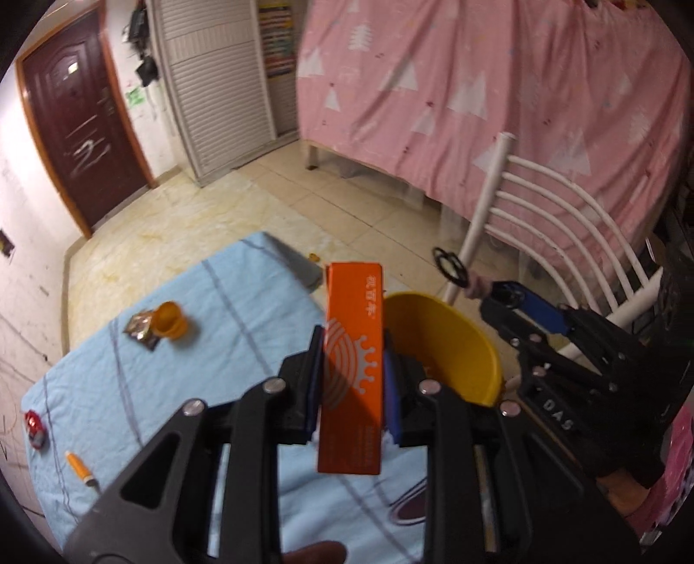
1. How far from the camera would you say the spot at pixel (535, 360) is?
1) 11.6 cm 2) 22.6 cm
1
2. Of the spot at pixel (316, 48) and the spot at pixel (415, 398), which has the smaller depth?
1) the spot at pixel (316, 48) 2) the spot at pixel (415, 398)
2
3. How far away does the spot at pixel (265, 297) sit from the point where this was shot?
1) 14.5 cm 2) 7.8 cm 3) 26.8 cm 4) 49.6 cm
3
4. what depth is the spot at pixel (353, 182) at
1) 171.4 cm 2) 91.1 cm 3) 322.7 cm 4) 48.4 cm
1
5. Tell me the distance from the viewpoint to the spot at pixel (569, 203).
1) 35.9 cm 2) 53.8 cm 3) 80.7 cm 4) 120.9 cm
3
